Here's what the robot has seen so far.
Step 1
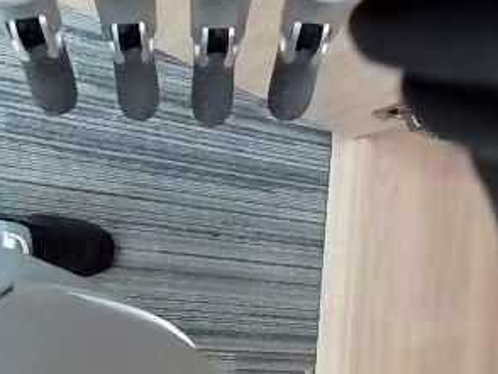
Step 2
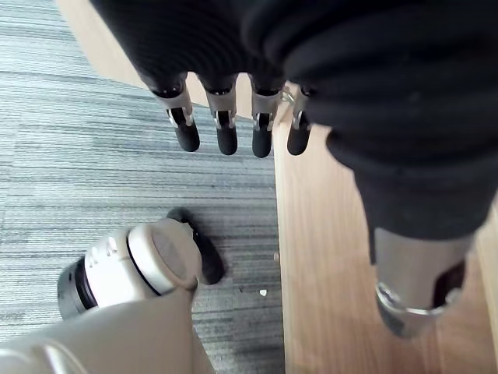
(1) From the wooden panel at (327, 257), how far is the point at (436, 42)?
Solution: 21.9 inches
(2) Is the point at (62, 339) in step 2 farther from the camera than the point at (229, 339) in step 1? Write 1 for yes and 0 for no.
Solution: 0
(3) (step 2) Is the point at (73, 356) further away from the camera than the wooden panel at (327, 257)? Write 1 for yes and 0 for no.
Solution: 0
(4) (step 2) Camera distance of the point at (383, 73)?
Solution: 1.7 inches
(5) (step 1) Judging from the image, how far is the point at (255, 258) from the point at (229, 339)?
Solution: 4.4 inches
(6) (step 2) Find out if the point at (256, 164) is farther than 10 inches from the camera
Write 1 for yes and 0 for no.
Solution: 1
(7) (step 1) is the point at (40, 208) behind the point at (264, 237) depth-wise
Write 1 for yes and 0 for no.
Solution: 0
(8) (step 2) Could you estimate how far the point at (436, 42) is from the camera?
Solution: 1.4 inches
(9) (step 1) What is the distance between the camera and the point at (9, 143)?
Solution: 22.5 inches
